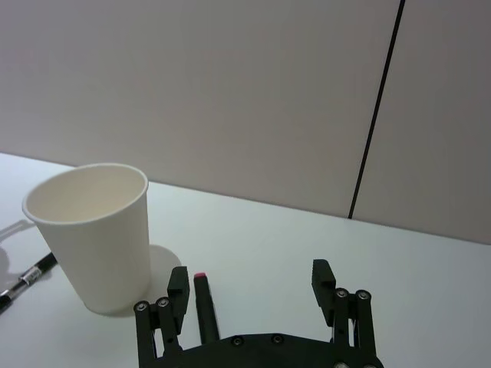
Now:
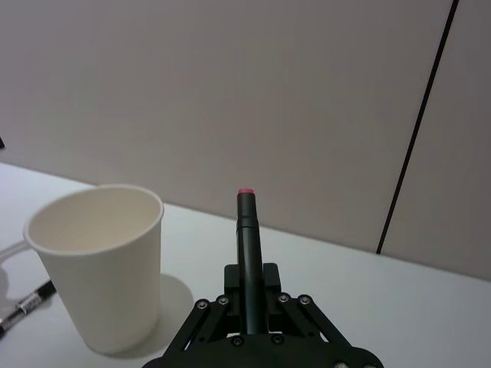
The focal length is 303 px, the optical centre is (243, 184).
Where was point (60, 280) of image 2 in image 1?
[59, 248]
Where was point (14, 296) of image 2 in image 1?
[15, 271]
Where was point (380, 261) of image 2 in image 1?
[351, 225]
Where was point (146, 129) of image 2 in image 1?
[129, 111]
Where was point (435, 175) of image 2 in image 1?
[396, 144]
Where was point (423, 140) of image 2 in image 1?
[384, 113]
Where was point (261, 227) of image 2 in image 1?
[243, 199]
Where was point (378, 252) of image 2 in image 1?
[350, 217]
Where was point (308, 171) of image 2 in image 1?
[283, 145]
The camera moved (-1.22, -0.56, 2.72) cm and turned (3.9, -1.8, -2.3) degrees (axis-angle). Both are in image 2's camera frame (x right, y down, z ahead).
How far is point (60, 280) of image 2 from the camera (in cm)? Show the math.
Same point in image 1: (59, 248)
Lens distortion: small
Corrected for the turn = (59, 248) rotated by (-3.9, 1.8, 2.3) degrees = (66, 261)
Parallax in y = 261 − 280 = -19 px
Pixels from centre = 261 − 184 = 77 px
Depth = (focal length × move down − pixels from centre × move ahead) / parallax = (303 × (-0.56) − 77 × 2.72) / (-19) = (-169.68 − 209.44) / (-19) = -379.12 / (-19) = 20.0 cm
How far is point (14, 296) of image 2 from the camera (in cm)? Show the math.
Same point in image 1: (15, 271)
Lens distortion: small
Corrected for the turn = (15, 271) rotated by (-3.9, 1.8, 2.3) degrees = (21, 282)
Parallax in y = 282 − 296 = -14 px
Pixels from centre = 282 − 184 = 98 px
Depth = (focal length × move down − pixels from centre × move ahead) / parallax = (303 × (-0.56) − 98 × 2.72) / (-14) = (-169.68 − 266.56) / (-14) = -436.24 / (-14) = 31.2 cm
